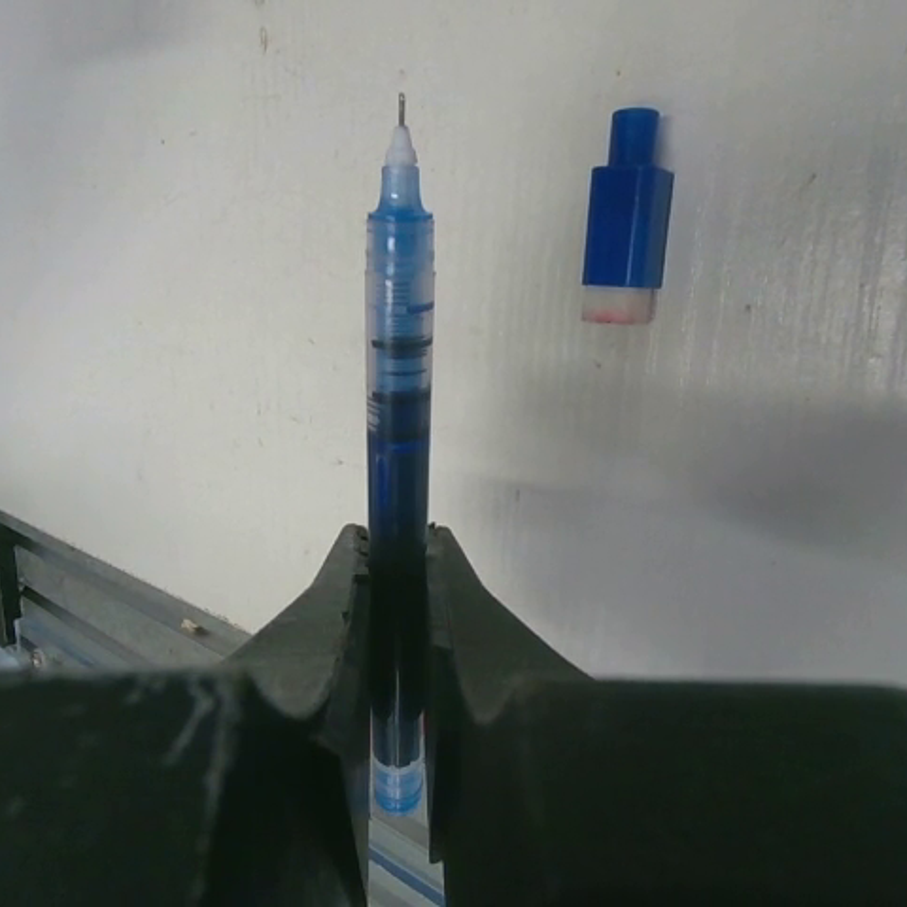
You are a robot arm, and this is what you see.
Longest visible extent of the blue cap?
Answer: 3.3 cm
How much is the width of the blue cap?
Answer: 1.6 cm
Give the depth of the blue cap relative to the camera.
Answer: 13.9 cm
